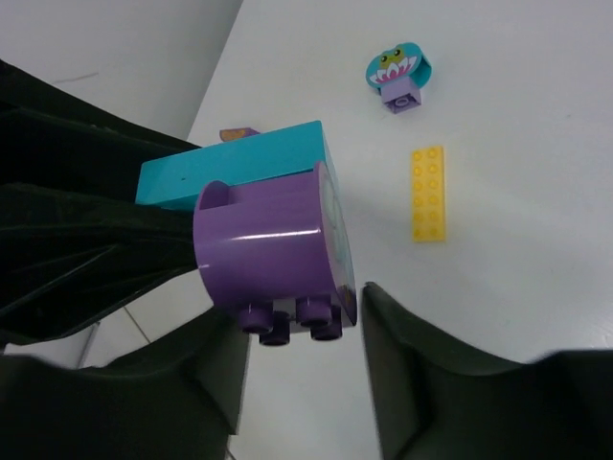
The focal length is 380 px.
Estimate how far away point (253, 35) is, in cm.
58.8
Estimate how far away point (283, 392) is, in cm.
45.3
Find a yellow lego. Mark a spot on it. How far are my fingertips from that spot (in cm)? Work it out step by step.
Where the fingertips would meet: pixel (306, 291), depth: about 14.9 cm
Yellow lego: pixel (428, 229), depth: about 37.0 cm
Forward = object depth - fingertip depth = 37.0 - 14.9 = 22.1 cm
Right of the fingertips: about 11.7 cm
Down from the fingertips: about -2.6 cm
Distance = sqrt(forward^2 + right^2 + down^2) = sqrt(22.1^2 + 11.7^2 + (-2.6)^2) = 25.1 cm
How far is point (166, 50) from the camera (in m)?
0.640
